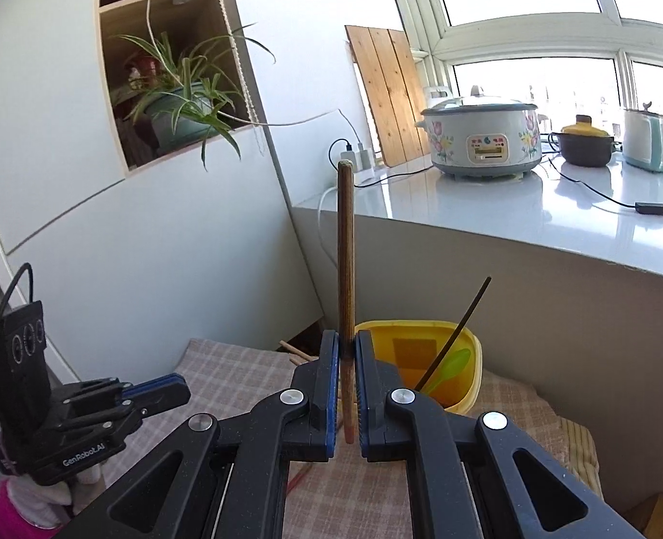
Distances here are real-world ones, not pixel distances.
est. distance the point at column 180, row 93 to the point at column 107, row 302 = 41.5 cm
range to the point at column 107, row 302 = 45.2 cm
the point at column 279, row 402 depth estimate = 7.7 cm
